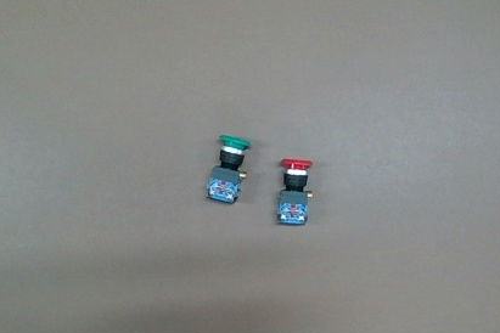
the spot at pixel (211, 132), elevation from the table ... 0.0 centimetres
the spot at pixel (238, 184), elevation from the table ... 1.8 centimetres
